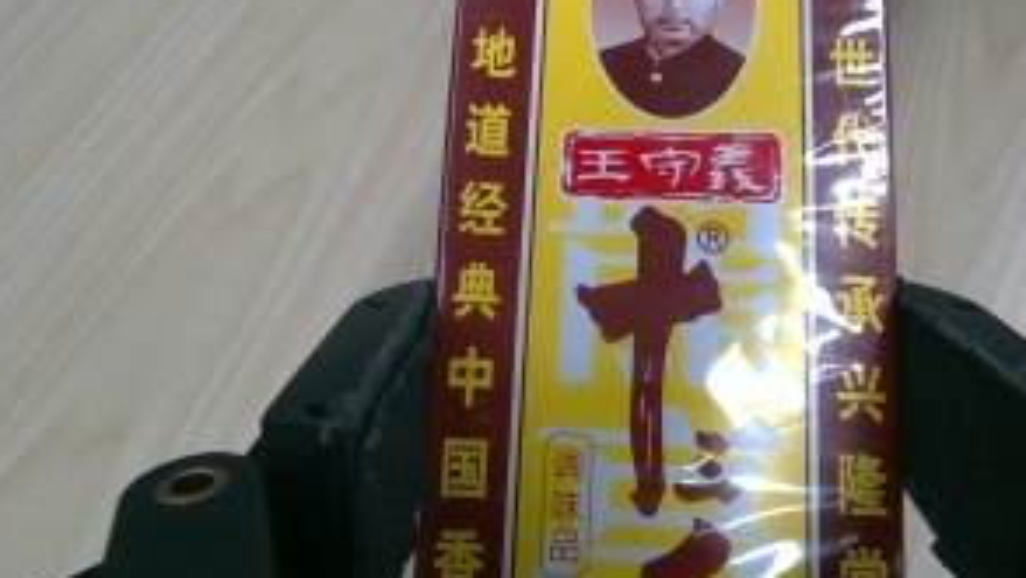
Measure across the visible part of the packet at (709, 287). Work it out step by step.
Physical span ≈ 5.1 cm
Opposite edges: (439, 287), (894, 287)
Apparent span = 894 - 439 = 455 px
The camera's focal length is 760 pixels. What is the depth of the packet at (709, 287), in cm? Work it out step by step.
Depth = focal length · physical span / apparent span = 760 · 5.1 / 455 = 8.5 cm
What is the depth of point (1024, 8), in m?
0.210
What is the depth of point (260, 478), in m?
0.064
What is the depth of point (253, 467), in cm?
6.4
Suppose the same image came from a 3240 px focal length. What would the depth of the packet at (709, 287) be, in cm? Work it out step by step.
Depth = focal length · physical span / apparent span = 3240 · 5.1 / 455 = 36.3 cm
